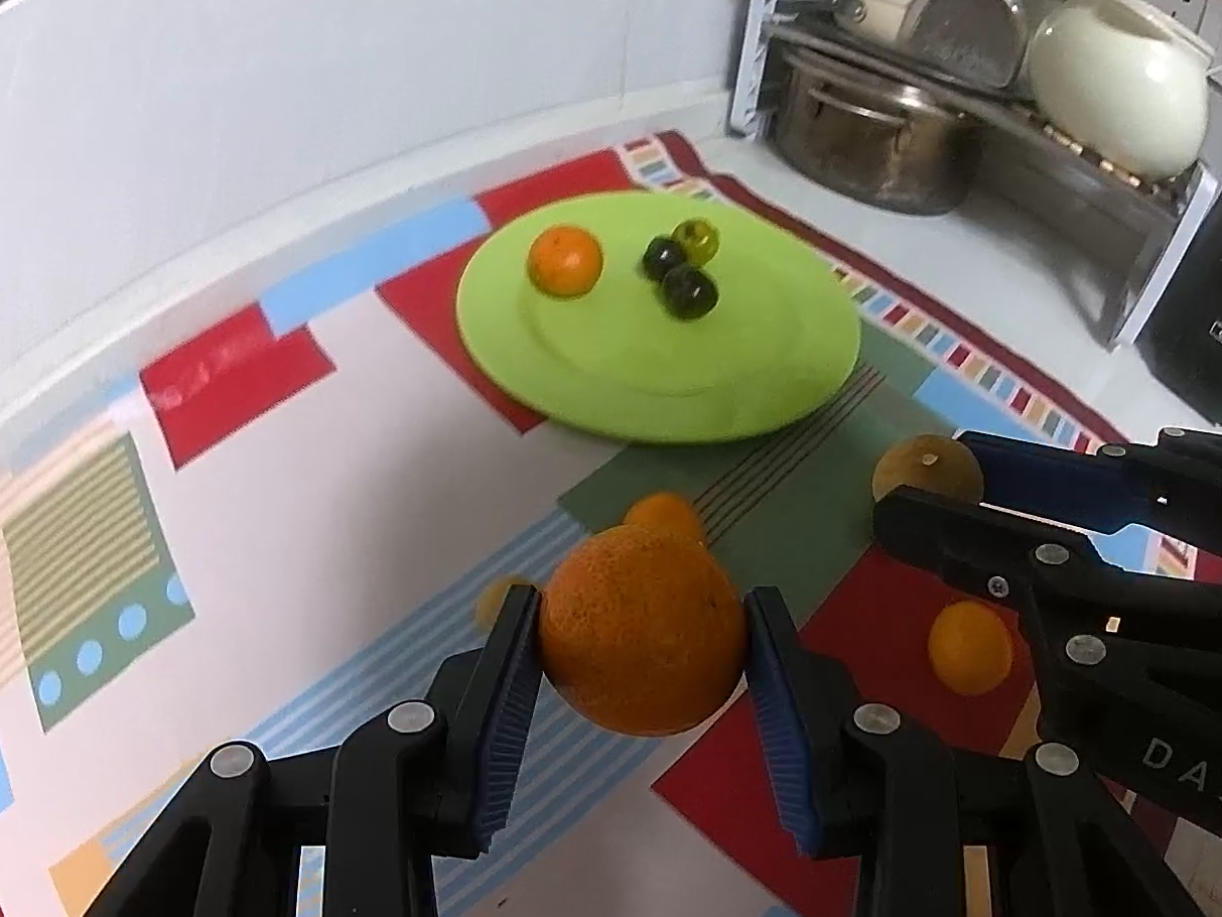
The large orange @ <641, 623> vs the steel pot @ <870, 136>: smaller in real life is the large orange.
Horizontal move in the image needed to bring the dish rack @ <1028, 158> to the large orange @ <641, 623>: left.
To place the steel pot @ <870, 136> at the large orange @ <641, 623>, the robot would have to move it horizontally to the left in the image.
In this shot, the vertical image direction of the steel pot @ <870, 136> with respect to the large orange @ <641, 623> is up.
